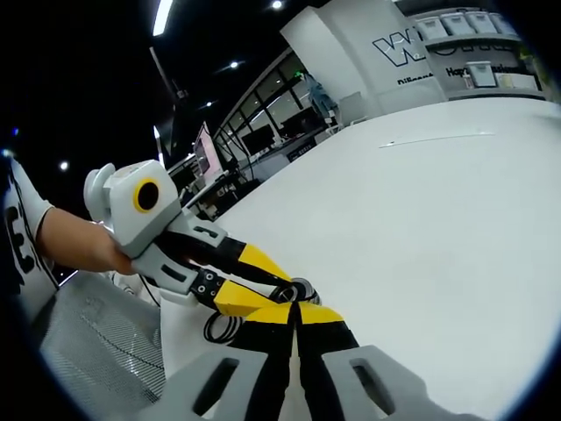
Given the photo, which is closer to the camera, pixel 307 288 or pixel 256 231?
pixel 307 288

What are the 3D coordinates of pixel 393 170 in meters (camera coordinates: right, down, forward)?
(0.173, -0.075, 0.268)

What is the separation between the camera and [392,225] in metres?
0.171

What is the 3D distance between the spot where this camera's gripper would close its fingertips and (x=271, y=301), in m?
0.018

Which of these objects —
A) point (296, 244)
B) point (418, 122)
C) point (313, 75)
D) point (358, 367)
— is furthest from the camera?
point (313, 75)

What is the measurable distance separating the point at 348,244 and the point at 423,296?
0.331 feet

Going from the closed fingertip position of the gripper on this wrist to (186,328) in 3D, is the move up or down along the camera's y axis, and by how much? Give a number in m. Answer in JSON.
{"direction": "down", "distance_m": 0.090}

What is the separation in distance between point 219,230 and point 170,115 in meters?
0.649

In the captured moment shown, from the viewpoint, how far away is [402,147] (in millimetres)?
325

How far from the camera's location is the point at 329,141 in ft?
2.646

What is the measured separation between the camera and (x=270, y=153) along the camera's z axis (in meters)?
2.234

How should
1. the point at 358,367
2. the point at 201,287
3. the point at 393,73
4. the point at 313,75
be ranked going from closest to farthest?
1. the point at 358,367
2. the point at 201,287
3. the point at 393,73
4. the point at 313,75

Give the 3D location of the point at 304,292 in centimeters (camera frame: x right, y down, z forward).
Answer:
(1.3, 6.1, 13.9)

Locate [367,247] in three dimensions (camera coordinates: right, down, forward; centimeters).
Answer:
(7.6, 3.1, 16.7)

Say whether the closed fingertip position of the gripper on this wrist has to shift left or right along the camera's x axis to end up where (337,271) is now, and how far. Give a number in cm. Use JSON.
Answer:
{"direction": "right", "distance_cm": 4.1}

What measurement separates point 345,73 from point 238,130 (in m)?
3.435

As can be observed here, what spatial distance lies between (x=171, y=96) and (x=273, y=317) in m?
0.704

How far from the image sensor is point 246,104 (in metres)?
3.785

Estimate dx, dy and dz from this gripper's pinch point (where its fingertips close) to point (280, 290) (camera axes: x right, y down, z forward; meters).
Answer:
(-0.011, 0.001, 0.022)

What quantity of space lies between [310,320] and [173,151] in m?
1.075

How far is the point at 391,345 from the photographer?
0.264 feet

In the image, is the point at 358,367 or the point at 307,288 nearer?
the point at 358,367

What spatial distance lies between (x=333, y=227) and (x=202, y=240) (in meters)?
0.152

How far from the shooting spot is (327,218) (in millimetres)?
254

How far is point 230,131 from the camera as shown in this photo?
4.559m

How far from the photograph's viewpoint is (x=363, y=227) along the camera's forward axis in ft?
0.643
